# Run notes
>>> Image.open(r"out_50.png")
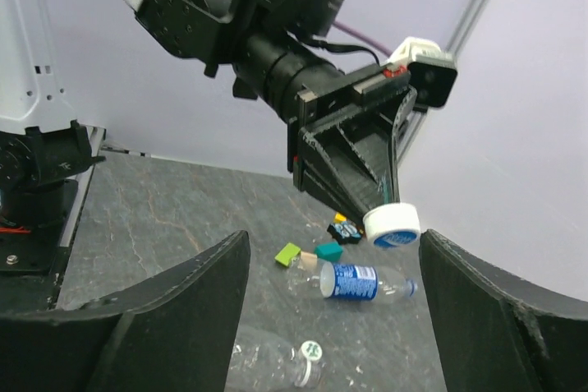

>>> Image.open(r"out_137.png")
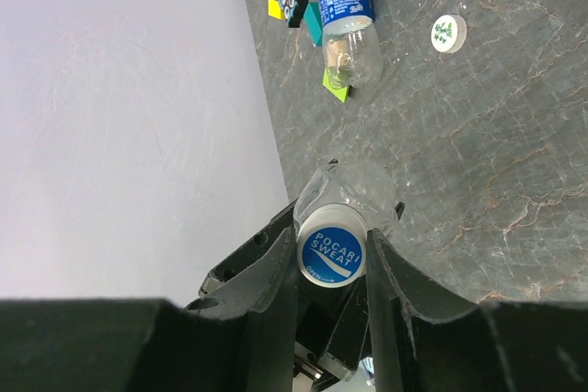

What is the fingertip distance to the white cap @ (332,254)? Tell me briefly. Around 0.9 cm, I'd say.
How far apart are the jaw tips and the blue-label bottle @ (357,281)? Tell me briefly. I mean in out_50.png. 42.1 cm, roughly.
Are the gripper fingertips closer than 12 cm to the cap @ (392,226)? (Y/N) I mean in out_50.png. Y
